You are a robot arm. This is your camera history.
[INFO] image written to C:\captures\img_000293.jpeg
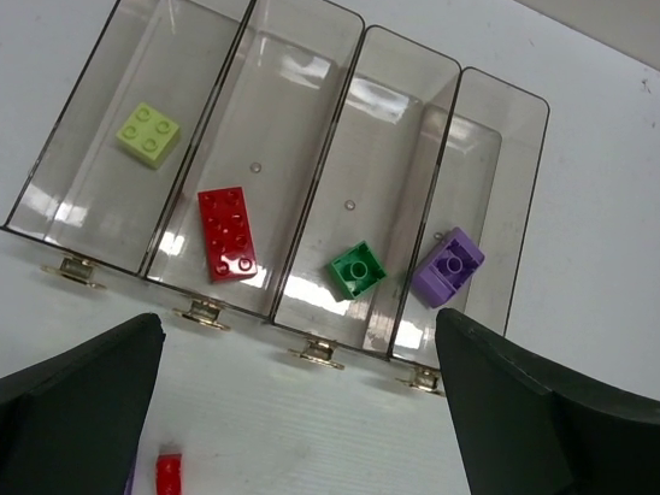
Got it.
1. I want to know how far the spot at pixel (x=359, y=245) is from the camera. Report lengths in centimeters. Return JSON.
{"value_cm": 34.9}
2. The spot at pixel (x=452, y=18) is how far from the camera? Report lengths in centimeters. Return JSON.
{"value_cm": 43.7}
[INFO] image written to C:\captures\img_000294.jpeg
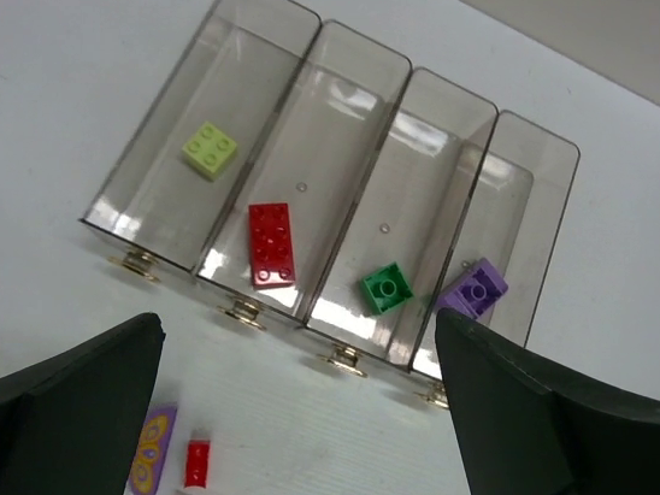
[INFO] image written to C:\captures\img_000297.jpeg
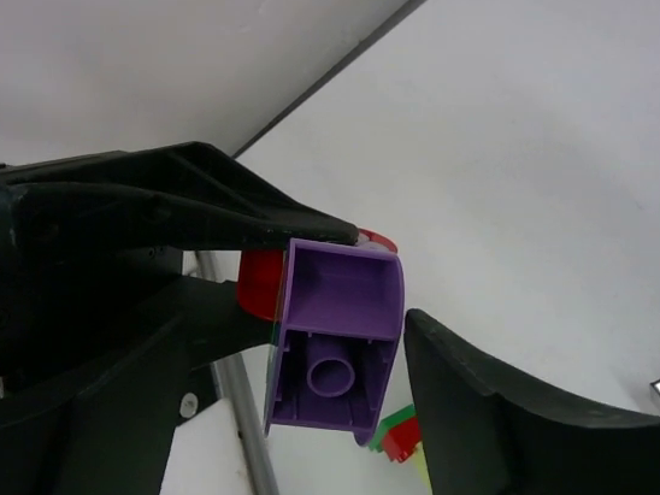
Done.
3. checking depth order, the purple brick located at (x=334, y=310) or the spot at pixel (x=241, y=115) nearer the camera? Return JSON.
{"value": "purple brick located at (x=334, y=310)"}
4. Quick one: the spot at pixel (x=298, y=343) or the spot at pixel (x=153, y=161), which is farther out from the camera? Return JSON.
{"value": "spot at pixel (x=153, y=161)"}
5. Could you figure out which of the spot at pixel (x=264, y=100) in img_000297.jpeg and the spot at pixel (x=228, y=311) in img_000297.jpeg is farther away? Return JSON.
{"value": "spot at pixel (x=264, y=100) in img_000297.jpeg"}
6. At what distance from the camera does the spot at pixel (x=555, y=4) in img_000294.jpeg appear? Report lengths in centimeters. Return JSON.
{"value_cm": 44.4}
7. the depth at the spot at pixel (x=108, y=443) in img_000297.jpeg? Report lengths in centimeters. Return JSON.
{"value_cm": 8.6}
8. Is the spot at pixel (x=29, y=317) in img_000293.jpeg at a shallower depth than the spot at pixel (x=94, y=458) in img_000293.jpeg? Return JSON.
{"value": false}
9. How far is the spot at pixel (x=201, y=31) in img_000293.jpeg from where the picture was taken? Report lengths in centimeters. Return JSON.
{"value_cm": 37.2}
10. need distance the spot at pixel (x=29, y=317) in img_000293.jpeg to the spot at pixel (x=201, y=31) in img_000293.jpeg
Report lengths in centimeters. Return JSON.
{"value_cm": 24.6}
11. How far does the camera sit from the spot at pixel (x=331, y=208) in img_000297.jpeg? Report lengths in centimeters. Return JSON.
{"value_cm": 58.6}
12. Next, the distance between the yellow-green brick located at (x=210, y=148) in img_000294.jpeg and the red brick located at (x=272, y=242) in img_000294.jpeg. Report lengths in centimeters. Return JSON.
{"value_cm": 8.9}
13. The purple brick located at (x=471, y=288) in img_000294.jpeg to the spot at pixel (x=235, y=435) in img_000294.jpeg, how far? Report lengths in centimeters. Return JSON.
{"value_cm": 21.9}
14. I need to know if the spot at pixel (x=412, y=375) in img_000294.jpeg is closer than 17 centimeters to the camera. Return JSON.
{"value": false}
